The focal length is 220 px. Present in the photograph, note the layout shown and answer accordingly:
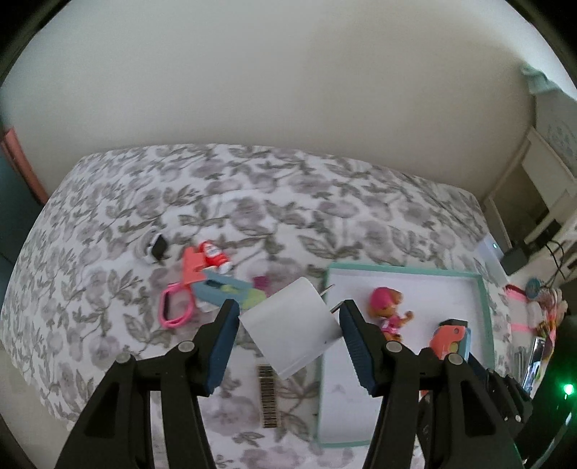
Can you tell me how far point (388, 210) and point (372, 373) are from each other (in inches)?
14.34

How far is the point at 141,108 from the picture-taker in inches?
15.80

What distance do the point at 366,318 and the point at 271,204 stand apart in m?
0.23

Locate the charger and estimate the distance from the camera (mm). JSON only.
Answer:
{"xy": [292, 328], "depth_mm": 104}

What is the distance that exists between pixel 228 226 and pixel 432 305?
0.34 m

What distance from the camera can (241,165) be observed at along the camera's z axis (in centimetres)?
42.1

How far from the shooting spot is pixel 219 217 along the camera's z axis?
0.35 meters

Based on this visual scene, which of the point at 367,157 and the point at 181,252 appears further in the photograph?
the point at 367,157

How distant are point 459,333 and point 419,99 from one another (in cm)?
44.9

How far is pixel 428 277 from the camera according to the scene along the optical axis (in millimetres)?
295

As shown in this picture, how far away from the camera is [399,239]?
0.34 meters

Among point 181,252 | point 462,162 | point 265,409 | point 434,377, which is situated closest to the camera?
point 434,377

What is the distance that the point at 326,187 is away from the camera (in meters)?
0.40

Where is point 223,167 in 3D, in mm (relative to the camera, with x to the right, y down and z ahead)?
(-130, -163, 416)

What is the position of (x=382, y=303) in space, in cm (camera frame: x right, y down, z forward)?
(11.6, 6.8, 24.8)

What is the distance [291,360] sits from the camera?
10.0 centimetres

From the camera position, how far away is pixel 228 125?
447 mm

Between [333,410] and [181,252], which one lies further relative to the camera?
[181,252]
